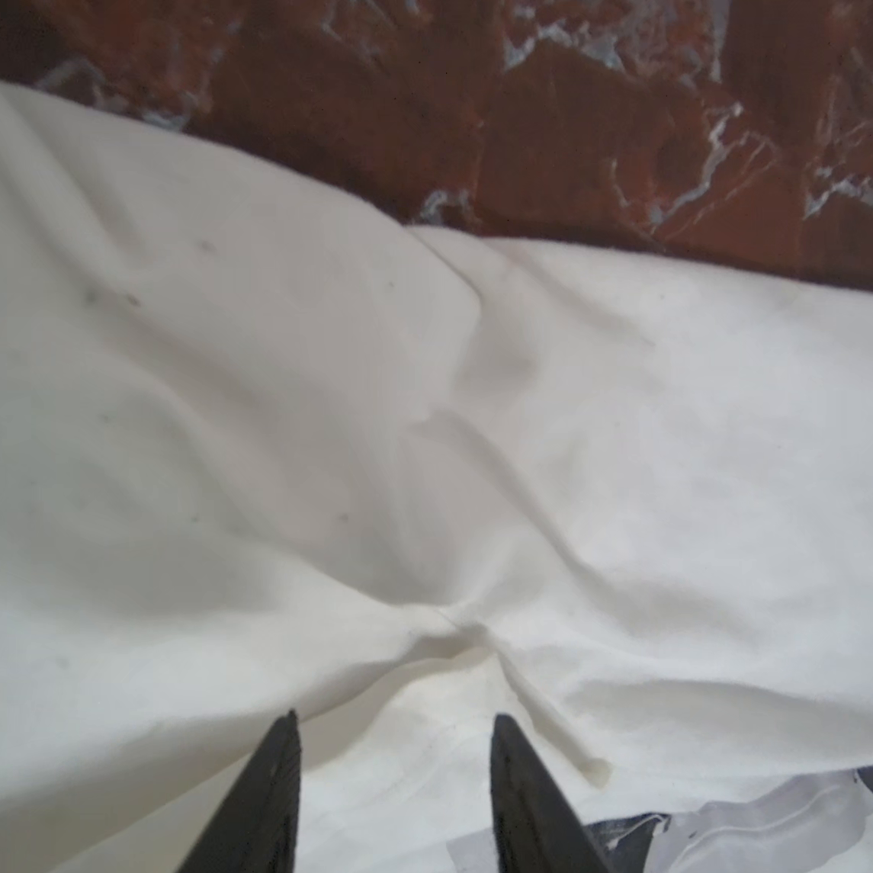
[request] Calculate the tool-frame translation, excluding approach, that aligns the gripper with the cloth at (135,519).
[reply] 5.4 centimetres to the left, 2.7 centimetres up.
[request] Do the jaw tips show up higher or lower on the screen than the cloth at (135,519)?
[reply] Lower.
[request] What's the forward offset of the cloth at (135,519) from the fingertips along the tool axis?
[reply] 3.1 centimetres.
